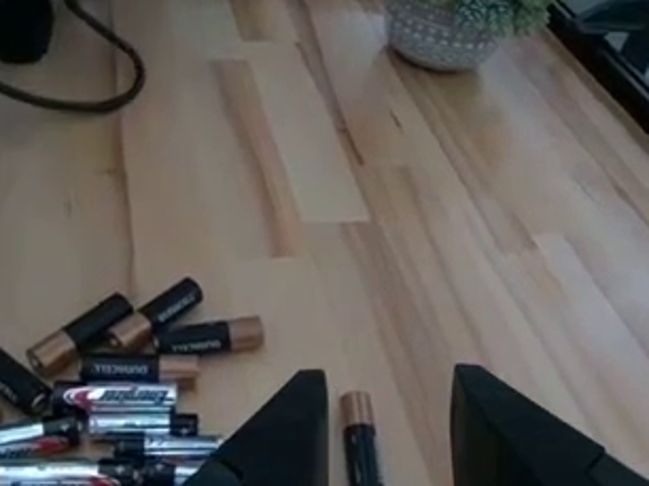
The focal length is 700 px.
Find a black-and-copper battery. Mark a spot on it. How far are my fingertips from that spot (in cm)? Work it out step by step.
Where the fingertips would meet: pixel (377, 399), depth ≈ 10.9 cm
Black-and-copper battery: pixel (172, 302), depth ≈ 31.8 cm
Forward = object depth − fingertip depth = 31.8 − 10.9 = 20.9 cm
Right of the fingertips ≈ -7.3 cm
Down from the fingertips ≈ -0.9 cm
Total distance = √(forward² + right² + down²) = √(20.9² + (-7.3)² + (-0.9)²) = 22.2 cm
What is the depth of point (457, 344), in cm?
34.3
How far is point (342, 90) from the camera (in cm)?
49.2
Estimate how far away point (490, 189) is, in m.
0.439
